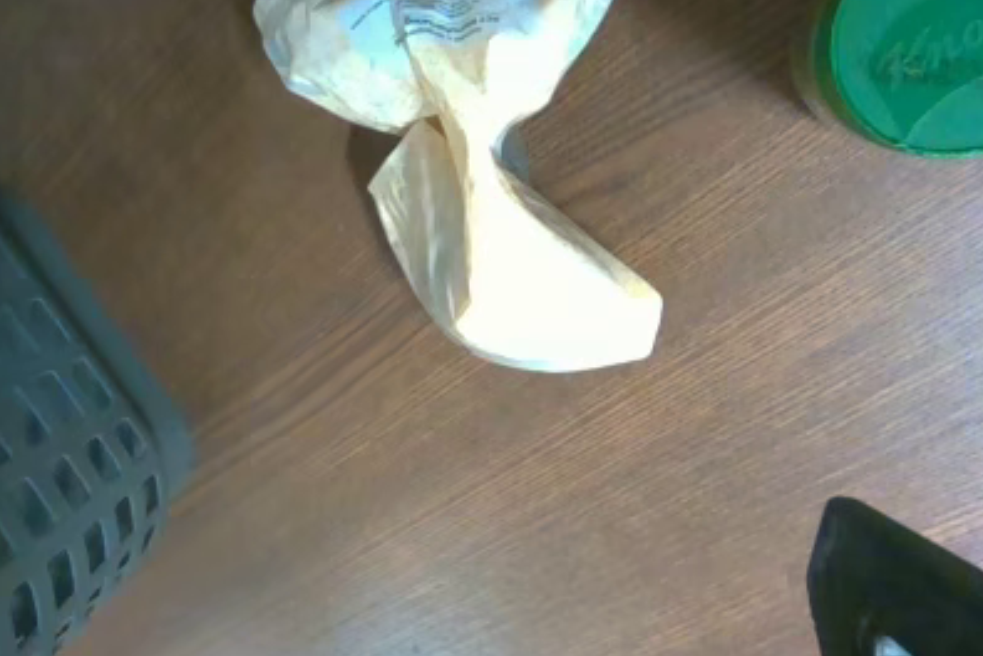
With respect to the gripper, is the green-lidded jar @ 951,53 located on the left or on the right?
right
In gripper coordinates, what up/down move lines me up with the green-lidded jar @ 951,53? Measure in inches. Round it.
up: 1 in
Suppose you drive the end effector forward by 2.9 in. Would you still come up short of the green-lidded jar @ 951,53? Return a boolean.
true
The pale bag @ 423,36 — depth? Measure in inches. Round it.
11 in
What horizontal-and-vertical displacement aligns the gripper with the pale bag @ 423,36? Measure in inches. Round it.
right: 0 in / up: 1 in
